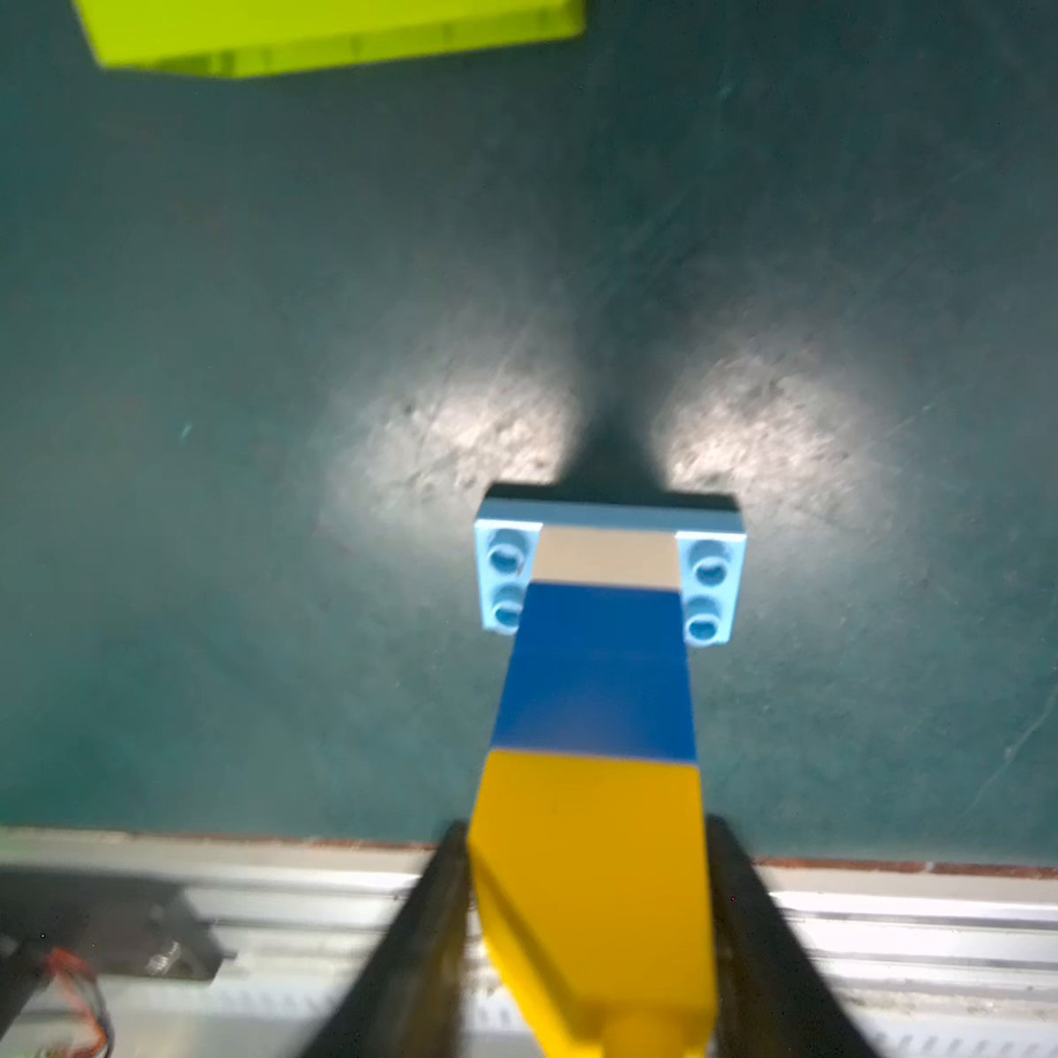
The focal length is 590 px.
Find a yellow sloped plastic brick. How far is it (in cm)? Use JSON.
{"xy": [214, 38], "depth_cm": 7.7}
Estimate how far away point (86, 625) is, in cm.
18.1
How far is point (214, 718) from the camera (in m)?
0.199
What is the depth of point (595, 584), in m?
0.119
